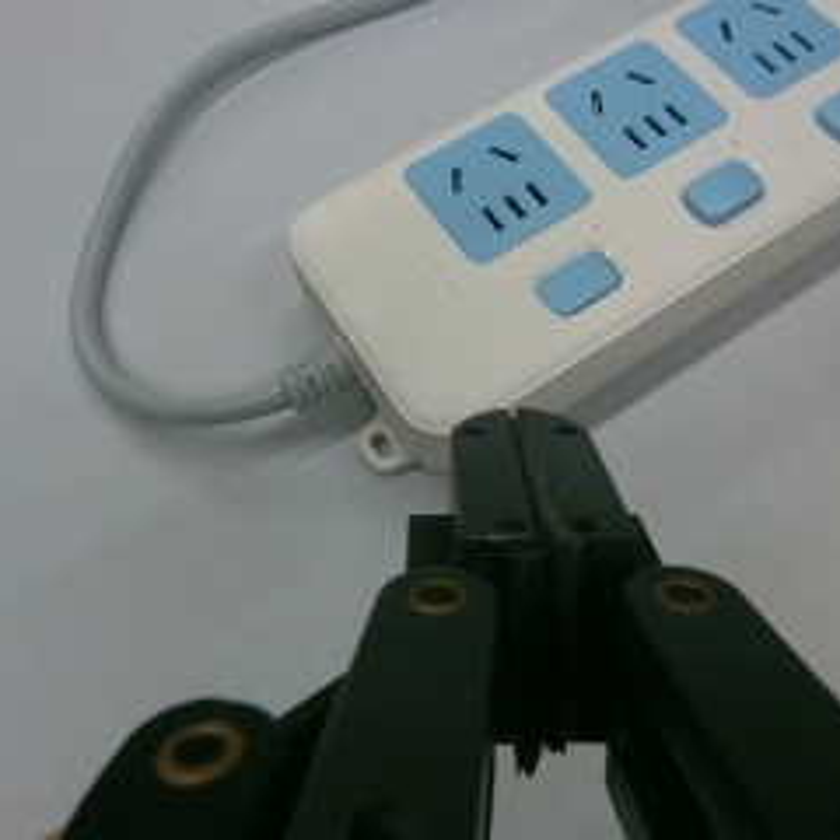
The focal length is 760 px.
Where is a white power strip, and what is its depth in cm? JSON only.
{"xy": [568, 229], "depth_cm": 17.6}
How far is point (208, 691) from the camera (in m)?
0.169
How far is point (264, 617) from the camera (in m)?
0.175
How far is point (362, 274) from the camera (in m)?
0.174
